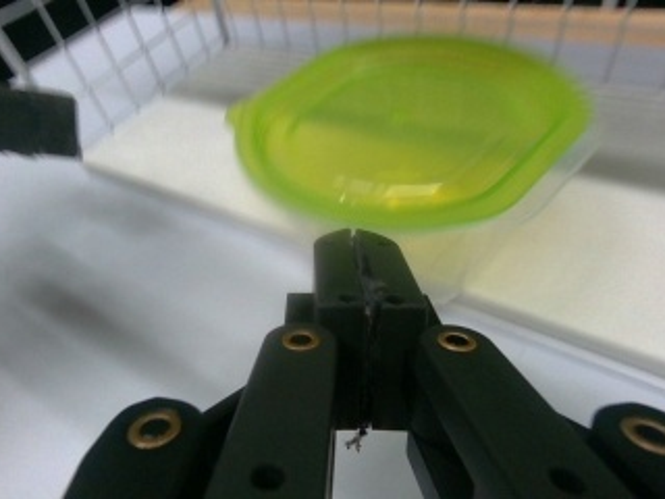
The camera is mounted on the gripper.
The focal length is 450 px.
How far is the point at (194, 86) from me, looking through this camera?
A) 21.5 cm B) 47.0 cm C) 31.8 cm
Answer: C) 31.8 cm
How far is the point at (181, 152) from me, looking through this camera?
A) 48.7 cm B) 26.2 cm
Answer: B) 26.2 cm
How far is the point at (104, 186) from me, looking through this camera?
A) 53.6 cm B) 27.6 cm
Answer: B) 27.6 cm
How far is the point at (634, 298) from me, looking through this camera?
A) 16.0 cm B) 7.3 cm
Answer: A) 16.0 cm
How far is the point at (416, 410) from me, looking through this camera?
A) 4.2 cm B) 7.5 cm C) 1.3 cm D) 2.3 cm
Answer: B) 7.5 cm
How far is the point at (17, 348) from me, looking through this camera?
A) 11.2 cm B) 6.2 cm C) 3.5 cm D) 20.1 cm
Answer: D) 20.1 cm
